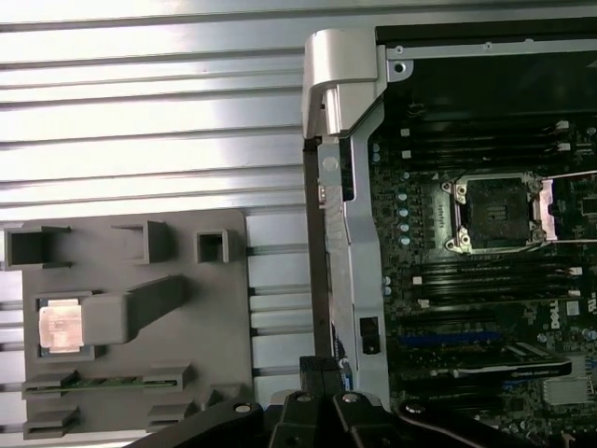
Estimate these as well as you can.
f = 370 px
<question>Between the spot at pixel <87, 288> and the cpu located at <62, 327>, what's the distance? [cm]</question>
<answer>Roughly 4.0 centimeters.</answer>
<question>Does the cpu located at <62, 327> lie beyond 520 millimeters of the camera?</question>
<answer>no</answer>
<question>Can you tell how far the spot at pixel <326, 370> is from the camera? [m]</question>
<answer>Around 0.145 meters.</answer>
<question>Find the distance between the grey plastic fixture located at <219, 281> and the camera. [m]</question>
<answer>Roughly 0.362 meters.</answer>
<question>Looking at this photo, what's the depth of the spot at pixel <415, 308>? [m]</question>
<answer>The spot at pixel <415, 308> sits about 0.346 meters away.</answer>
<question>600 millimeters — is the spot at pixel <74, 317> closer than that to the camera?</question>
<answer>yes</answer>
